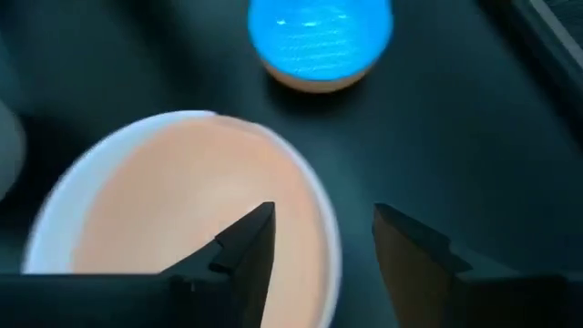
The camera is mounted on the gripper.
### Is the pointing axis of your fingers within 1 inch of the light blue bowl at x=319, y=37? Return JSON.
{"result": false}

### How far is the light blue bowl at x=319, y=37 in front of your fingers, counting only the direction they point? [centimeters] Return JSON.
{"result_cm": 17.2}

